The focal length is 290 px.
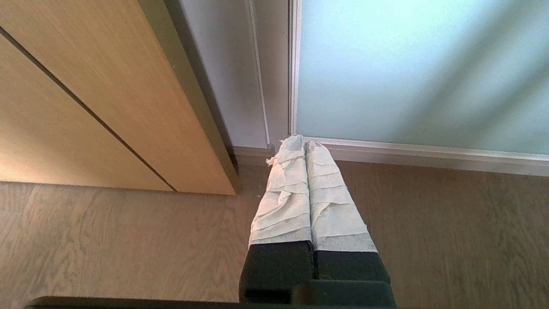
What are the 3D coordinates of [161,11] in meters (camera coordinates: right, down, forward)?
(-0.105, -0.134, 0.268)

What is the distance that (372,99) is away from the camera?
1.794 ft

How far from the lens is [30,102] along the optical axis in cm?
37.4

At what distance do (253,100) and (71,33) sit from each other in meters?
0.31

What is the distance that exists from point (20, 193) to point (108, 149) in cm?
45.7

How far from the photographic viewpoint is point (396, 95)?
0.53m

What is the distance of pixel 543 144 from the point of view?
632mm

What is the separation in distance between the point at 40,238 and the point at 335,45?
0.79 metres

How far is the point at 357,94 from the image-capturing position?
536mm

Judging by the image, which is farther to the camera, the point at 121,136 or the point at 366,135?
the point at 366,135

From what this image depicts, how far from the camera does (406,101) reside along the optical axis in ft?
1.78

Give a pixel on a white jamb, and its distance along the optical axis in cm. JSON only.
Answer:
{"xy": [225, 70], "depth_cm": 46.0}

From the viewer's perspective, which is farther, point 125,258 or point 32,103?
point 125,258

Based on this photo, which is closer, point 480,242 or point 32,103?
point 32,103

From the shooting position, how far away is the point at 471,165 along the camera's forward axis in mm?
729

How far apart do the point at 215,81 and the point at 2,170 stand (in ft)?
1.90

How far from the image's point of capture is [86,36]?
26.5 centimetres

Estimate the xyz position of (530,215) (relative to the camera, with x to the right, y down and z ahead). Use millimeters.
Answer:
(628, 150, 691)

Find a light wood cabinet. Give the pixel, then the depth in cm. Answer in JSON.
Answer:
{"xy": [81, 97], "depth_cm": 35.6}
